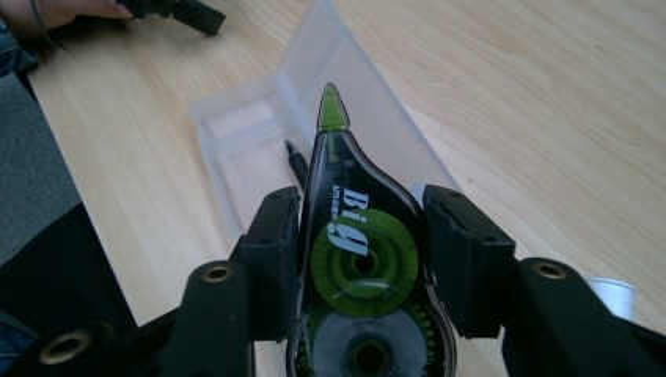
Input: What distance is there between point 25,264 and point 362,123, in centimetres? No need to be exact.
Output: Approximately 33 centimetres.
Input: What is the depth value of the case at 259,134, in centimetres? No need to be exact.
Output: 27 centimetres, roughly.
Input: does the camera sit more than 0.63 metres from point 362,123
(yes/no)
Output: no
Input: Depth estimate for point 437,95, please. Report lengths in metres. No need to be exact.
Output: I'd estimate 0.28 metres.
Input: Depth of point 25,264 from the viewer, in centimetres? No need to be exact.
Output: Point 25,264 sits about 31 centimetres away.
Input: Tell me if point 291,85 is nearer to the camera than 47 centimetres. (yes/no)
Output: yes
